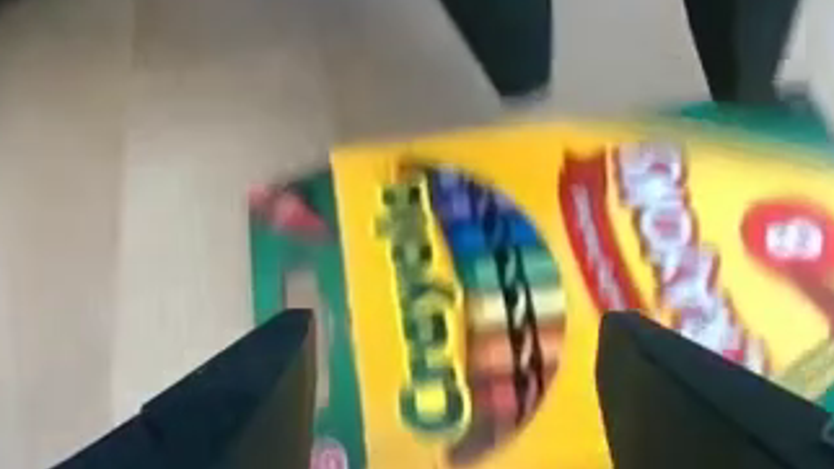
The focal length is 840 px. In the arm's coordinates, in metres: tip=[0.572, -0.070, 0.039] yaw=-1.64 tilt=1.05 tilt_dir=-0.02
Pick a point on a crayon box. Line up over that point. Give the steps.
Crayon box: at (459, 247)
Going straight down, the gripper lands at: (459, 439)
Offset right in the picture ≈ 0.003 m
Offset up in the picture ≈ 0.035 m
Picture right, in the arm's axes = (cos(yaw), sin(yaw)) = (cos(-1.64), sin(-1.64)) = (-0.069, -0.998)
Picture up, in the arm's axes = (-sin(yaw), cos(yaw)) = (0.998, -0.069)
Move = offset right · picture right + offset up · picture up = 0.003 · (-0.069, -0.998) + 0.035 · (0.998, -0.069) = (0.035, -0.005) m
New position = tip + move = (0.572, -0.070) + (0.035, -0.005) = (0.607, -0.075) m
Distance to move = √(0.035² + (-0.005)²) = 0.035 m
Lined up before the move (within 0.02 m)? 0.035 ≥ 0.02, so no
